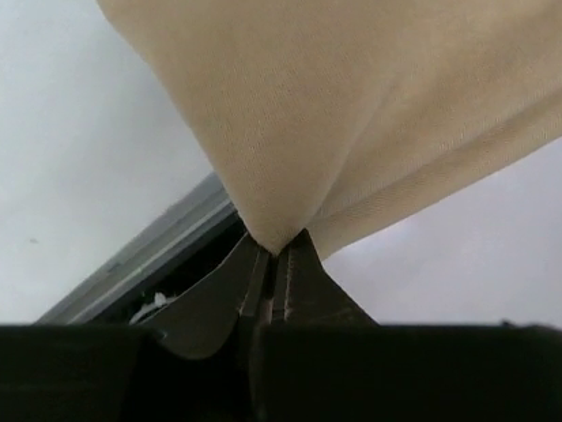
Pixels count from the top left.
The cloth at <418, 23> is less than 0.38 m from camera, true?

Yes

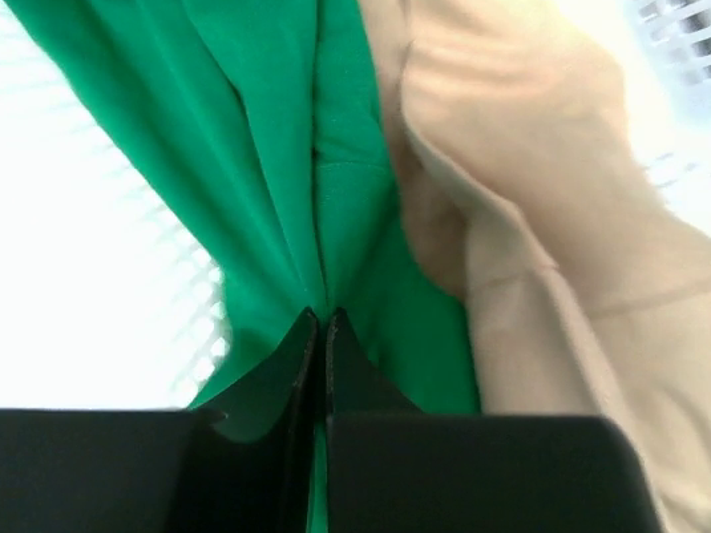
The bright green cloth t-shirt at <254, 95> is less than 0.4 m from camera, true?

Yes

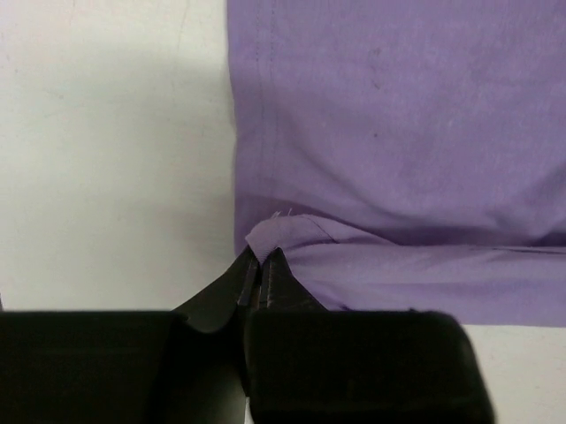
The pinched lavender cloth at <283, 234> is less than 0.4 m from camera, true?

Yes

